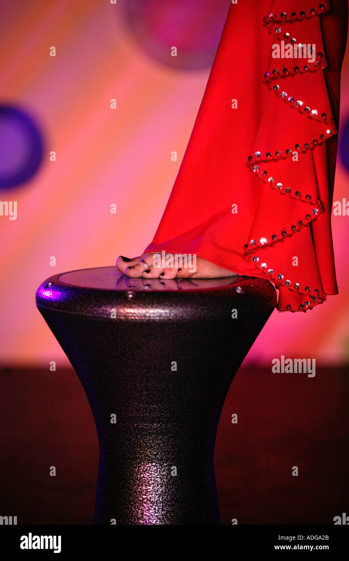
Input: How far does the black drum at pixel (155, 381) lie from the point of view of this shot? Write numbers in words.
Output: Ninety-five centimetres.
